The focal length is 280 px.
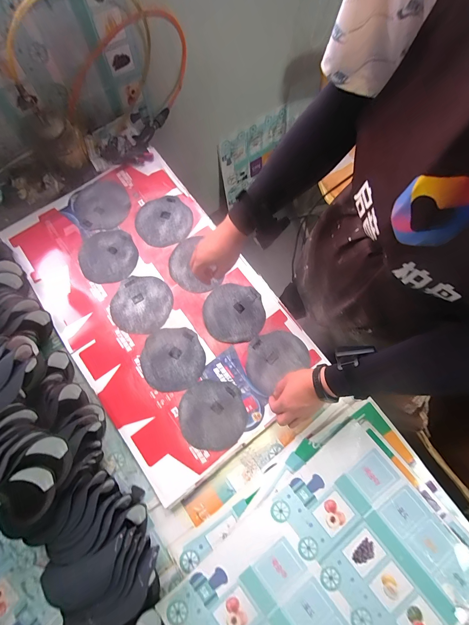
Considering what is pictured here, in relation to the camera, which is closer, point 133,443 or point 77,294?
point 133,443

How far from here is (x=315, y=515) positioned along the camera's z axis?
573mm

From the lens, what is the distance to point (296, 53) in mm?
1110

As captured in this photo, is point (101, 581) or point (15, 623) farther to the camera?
point (15, 623)

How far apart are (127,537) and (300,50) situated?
1.644 metres

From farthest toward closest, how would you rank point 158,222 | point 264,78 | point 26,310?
point 264,78
point 158,222
point 26,310

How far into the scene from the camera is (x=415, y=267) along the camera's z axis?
31.3cm

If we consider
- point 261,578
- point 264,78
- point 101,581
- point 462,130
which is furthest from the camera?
point 264,78

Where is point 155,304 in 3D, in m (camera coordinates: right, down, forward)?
(-0.195, -0.019, 0.685)

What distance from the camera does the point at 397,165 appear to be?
28.0 cm

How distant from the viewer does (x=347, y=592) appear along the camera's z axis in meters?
0.545

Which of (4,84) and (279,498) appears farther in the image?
(4,84)

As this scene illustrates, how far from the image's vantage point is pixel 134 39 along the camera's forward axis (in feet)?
2.441

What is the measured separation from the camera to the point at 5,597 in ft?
1.837

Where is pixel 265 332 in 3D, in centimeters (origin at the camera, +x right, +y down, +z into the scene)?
(7.5, 4.8, 66.7)

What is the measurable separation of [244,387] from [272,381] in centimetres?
6.6

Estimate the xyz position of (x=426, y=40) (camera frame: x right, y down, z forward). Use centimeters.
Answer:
(15.7, -22.2, 22.6)

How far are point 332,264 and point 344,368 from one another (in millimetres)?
182

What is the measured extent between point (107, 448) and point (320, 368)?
492 millimetres

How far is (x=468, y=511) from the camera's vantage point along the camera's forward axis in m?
0.731

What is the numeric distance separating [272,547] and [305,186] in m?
0.695

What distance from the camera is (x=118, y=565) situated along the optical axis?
477 millimetres

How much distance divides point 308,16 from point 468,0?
1.199 m
